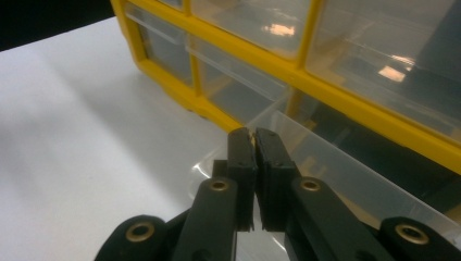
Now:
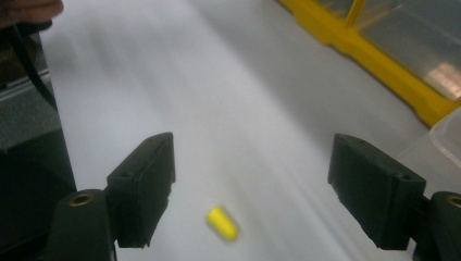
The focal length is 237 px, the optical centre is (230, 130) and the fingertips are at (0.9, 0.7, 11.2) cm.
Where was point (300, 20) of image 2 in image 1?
[168, 93]
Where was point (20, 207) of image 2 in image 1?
out of view
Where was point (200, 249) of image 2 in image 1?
out of view
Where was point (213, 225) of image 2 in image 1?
out of view
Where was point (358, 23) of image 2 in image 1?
[205, 92]
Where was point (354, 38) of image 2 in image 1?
[205, 105]
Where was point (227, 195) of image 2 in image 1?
out of view
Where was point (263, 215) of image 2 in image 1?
out of view
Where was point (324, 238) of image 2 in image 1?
out of view
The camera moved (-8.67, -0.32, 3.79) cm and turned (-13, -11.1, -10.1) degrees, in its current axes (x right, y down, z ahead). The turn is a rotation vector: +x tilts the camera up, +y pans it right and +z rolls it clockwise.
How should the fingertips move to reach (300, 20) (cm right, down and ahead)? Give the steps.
In image 1: (168, 93)
Lens distortion: small
Without the rotation = (168, 93) rotated by (13, 11.1, 10.1) degrees = (225, 30)
Shift in x = 225 − 300 = -75 px
Pixels from centre = 225 − 230 = -5 px
Depth = (focal length × move right − pixels from centre × move ahead) ÷ shift = (237 × (-8.67) − (-5) × 3.79) ÷ (-75) = (-2054.79 − (-18.95)) ÷ (-75) = -2035.84 ÷ (-75) = 27.1 cm
Right of the camera ≈ 8.1 cm
Down from the camera ≈ -12.7 cm
From the fingertips = (right, down, depth) − fingertips = (8.1, -12.7, 27.1) − (0.9, 0.7, 11.2) = (7.2, -13.4, 15.9) cm
Between the fingers? no
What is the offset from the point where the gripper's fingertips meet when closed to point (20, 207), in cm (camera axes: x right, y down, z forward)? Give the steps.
In image 1: out of view, so can't triangulate
Depth ≈ 23.1 cm
Right of the camera ≈ -20.6 cm
Down from the camera ≈ 7.6 cm
From the fingertips = (right, down, depth) − fingertips = (-20.6, 7.6, 23.1) − (0.9, 0.7, 11.2) = (-21.5, 6.9, 11.9) cm
Between the fingers? no
